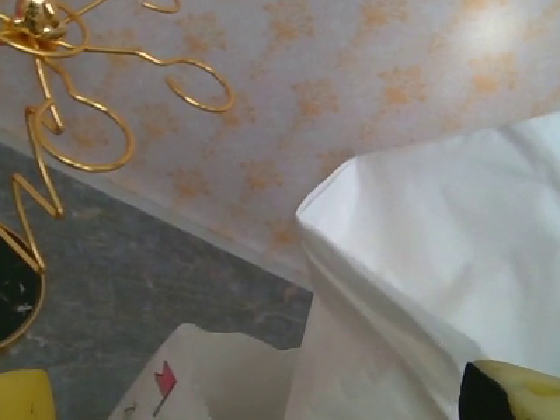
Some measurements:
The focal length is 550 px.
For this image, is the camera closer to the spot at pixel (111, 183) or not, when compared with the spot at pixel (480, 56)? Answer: Nope.
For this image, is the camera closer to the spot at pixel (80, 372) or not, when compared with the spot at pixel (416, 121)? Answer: Yep.
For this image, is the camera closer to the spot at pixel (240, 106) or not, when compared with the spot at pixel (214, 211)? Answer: Yep.
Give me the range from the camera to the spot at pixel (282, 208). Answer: 71.6 centimeters.
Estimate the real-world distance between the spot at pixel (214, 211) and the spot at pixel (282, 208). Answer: 9.1 centimeters.
